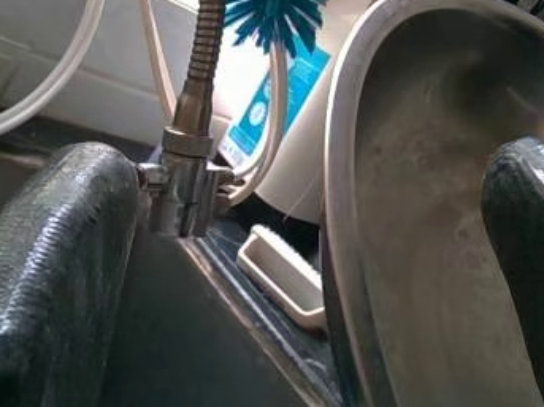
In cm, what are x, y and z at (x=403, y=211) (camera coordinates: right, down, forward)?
(3.3, 0.2, 15.8)

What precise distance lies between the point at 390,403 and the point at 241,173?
27.9cm

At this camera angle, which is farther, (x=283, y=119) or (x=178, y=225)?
(x=283, y=119)

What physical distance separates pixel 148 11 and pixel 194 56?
11.4 centimetres

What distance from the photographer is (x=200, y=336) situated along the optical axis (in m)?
0.407

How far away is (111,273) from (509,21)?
0.501 ft

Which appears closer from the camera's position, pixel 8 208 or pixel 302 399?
pixel 8 208

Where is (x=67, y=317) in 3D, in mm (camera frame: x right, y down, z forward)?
(-22, 12, 68)

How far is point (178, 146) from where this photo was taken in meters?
0.298

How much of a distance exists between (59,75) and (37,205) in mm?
387

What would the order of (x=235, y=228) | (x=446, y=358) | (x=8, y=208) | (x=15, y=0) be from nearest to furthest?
(x=8, y=208)
(x=446, y=358)
(x=15, y=0)
(x=235, y=228)

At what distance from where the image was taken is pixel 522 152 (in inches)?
3.67

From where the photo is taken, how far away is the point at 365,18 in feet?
0.447

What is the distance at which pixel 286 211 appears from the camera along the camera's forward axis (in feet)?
1.564

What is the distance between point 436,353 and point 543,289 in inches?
2.43

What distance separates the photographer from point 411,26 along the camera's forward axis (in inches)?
6.18

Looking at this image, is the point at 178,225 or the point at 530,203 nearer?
the point at 530,203

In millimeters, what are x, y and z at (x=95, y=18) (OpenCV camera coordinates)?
(-126, -132, 439)

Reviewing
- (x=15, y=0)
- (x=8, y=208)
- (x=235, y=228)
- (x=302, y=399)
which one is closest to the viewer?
(x=8, y=208)

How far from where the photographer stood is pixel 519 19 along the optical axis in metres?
0.189

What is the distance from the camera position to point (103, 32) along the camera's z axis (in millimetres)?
458

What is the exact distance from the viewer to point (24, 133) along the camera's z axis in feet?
1.423

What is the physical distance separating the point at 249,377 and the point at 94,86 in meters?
0.248
